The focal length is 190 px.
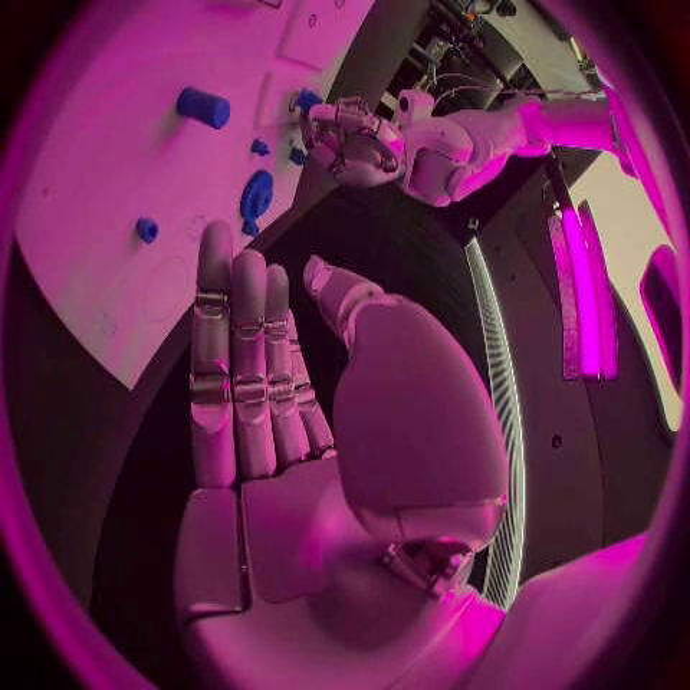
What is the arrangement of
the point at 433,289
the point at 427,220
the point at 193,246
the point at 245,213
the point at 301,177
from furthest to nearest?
the point at 427,220, the point at 433,289, the point at 301,177, the point at 245,213, the point at 193,246

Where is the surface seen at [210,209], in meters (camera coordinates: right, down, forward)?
(-0.140, -0.119, 0.163)

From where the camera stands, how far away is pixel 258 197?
0.713 feet

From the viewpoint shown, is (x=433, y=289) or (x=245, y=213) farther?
(x=433, y=289)

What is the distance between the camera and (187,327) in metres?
0.233

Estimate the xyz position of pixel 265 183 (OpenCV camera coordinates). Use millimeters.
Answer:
(-100, -174, 213)

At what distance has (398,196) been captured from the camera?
1.758m

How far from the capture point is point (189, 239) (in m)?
0.154

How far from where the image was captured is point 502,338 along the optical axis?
1.298 metres

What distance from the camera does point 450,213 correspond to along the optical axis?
6.810ft

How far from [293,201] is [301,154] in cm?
15.2

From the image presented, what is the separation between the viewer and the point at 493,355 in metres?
1.319

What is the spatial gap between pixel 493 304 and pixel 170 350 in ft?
7.128

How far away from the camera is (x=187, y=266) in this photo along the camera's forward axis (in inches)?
6.78

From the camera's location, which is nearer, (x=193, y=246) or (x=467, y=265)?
(x=193, y=246)

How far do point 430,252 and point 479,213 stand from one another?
4.508 feet

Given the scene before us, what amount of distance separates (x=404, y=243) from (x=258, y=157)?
1468 millimetres

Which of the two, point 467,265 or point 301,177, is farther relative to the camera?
point 467,265

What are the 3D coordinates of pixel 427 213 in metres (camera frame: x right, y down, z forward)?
(1.045, -1.268, 1.971)

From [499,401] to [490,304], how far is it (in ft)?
2.723

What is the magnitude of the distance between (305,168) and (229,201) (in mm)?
225

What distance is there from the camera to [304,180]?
36.7cm

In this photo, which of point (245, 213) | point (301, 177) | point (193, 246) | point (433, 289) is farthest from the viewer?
point (433, 289)
